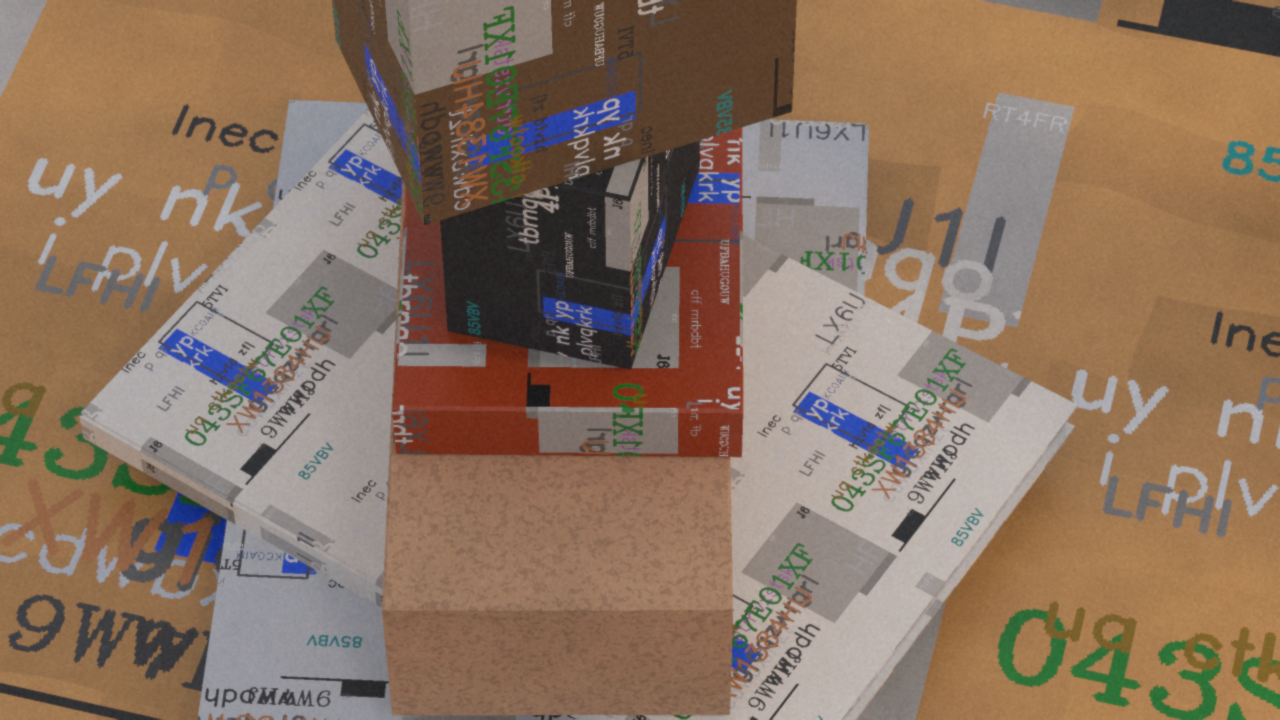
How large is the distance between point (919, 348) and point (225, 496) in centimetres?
19.4

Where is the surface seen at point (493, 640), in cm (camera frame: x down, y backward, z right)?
(7.0, -97.4, -3.6)

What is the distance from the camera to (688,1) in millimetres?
899

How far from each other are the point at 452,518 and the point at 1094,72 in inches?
11.53

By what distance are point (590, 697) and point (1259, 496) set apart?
20.5 centimetres

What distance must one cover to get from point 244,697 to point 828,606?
6.06 inches

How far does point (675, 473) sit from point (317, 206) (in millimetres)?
171

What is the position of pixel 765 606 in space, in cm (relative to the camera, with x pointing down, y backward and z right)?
(6.4, -102.3, 3.3)

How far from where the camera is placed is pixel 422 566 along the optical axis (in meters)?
0.971

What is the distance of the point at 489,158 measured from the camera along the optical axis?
0.914m

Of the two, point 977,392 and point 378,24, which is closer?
point 378,24

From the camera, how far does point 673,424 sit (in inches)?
38.57

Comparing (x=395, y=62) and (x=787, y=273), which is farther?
(x=787, y=273)

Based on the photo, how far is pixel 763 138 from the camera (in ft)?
3.726

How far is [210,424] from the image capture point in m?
1.060

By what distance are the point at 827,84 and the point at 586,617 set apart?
0.848ft

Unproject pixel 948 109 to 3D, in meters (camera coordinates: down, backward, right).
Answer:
(-0.074, -1.162, 0.092)

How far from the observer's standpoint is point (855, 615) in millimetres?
1021

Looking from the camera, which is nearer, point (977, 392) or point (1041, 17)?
point (977, 392)

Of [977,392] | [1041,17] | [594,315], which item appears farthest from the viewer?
[1041,17]

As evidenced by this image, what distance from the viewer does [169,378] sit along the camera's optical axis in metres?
1.069

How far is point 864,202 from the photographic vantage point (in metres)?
1.122

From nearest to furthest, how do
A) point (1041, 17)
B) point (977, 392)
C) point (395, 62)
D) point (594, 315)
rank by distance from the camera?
point (395, 62)
point (594, 315)
point (977, 392)
point (1041, 17)
